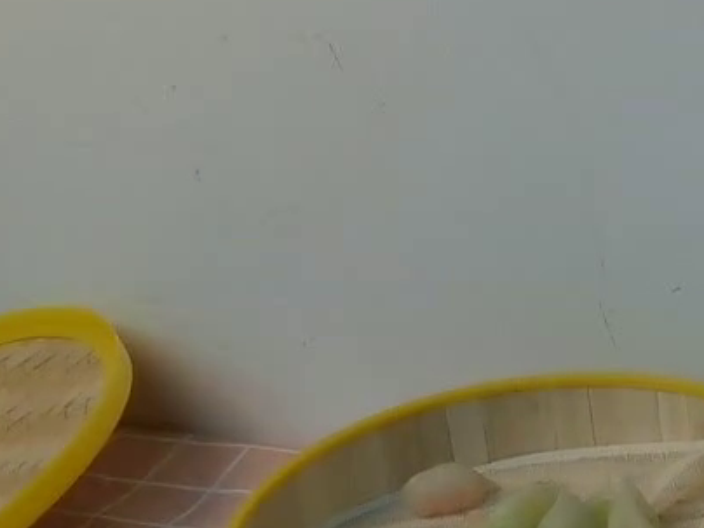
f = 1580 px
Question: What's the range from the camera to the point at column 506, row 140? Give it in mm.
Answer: 750

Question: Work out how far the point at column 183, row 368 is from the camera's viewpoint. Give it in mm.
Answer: 923

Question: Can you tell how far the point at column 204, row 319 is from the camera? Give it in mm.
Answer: 900

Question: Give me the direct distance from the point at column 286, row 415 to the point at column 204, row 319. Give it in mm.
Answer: 71

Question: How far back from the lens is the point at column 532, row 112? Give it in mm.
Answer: 738

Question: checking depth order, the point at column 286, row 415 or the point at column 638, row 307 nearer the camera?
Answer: point at column 638, row 307

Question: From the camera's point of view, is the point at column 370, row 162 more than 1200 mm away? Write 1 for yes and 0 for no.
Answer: 0

